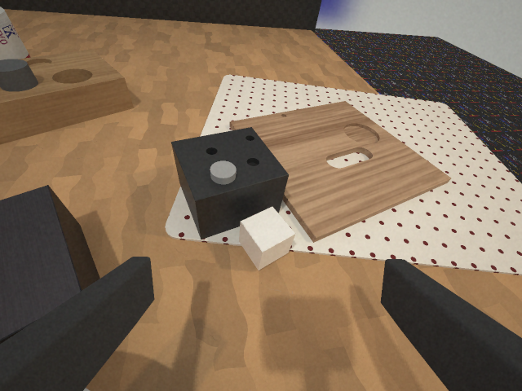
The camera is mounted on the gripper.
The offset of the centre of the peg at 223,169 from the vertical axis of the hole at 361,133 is 234 millimeters.
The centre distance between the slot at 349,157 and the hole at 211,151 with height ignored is 173 millimeters.
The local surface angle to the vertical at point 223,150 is 90 degrees.
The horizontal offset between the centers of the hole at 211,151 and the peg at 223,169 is 32 millimeters.
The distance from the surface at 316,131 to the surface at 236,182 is 188 millimeters.
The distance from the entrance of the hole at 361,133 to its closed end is 5 millimeters.
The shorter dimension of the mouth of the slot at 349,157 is 25 millimeters.
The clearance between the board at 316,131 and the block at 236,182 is 11 millimeters.
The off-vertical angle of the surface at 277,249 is 0 degrees.
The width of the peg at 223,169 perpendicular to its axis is 20 millimeters.
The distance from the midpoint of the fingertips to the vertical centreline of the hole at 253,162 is 116 millimeters.
